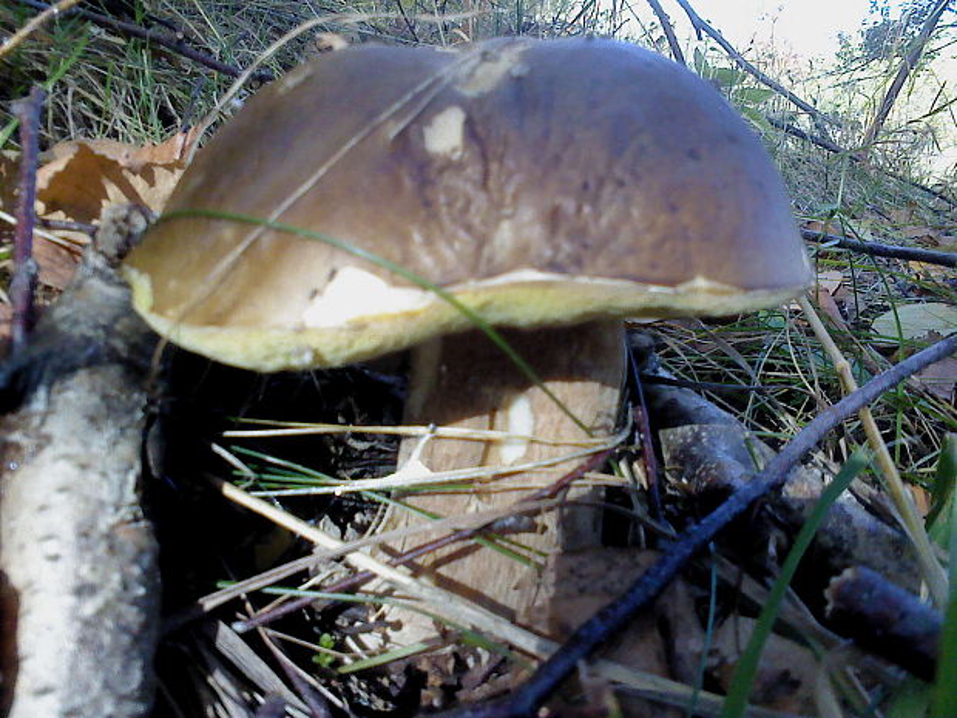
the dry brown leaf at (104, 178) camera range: 8.9 inches
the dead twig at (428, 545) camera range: 7.6 inches
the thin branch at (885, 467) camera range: 8.2 inches
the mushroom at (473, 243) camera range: 6.0 inches
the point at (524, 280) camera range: 5.9 inches
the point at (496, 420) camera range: 7.8 inches
